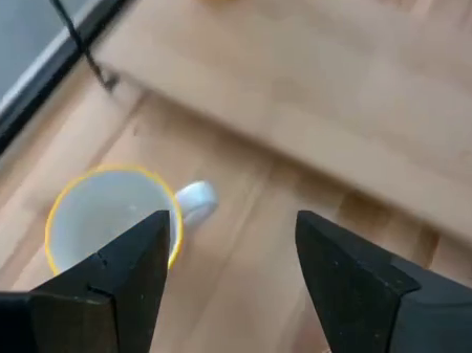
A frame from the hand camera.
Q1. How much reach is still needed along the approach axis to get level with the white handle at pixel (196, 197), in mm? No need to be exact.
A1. About 110 mm.

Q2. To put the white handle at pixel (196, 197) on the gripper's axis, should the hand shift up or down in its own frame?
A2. Down.

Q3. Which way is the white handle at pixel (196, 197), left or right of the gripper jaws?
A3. Left.

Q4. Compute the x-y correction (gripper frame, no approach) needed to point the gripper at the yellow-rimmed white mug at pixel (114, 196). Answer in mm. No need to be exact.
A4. 70 mm to the left; 37 mm down.

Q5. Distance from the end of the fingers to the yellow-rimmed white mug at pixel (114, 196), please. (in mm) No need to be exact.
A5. About 129 mm.

